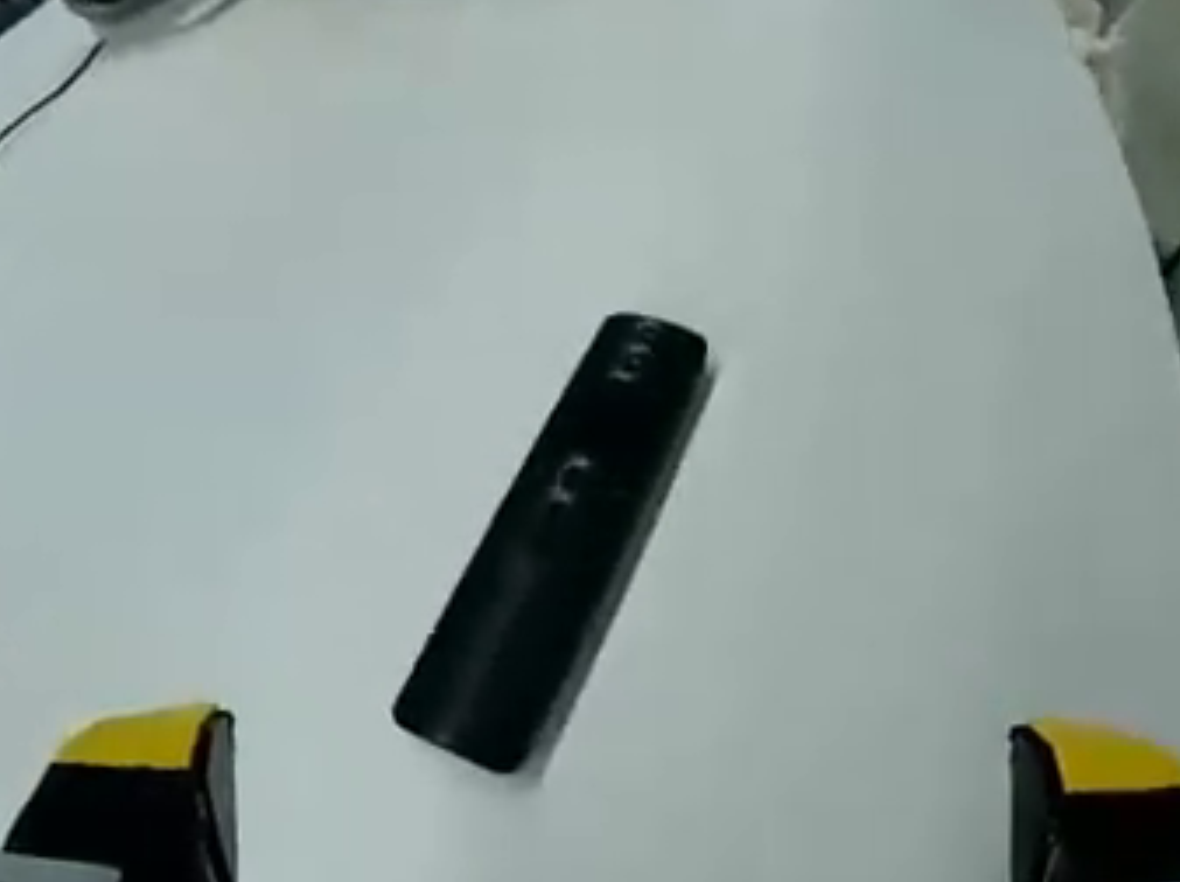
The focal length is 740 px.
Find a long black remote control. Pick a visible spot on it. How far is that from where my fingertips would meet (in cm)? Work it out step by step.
Where the fingertips would meet: at (617, 637), depth ~ 12.4 cm
Long black remote control: at (498, 663), depth ~ 18.5 cm
Ahead = object depth - fingertip depth = 18.5 - 12.4 = 6.1 cm
Right of the fingertips ~ -3.3 cm
Down from the fingertips ~ 3.4 cm
Distance = sqrt(ahead**2 + right**2 + down**2) = sqrt(6.1**2 + (-3.3)**2 + 3.4**2) = 7.7 cm
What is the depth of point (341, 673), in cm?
19.8
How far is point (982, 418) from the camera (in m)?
0.249
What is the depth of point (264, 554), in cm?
22.2
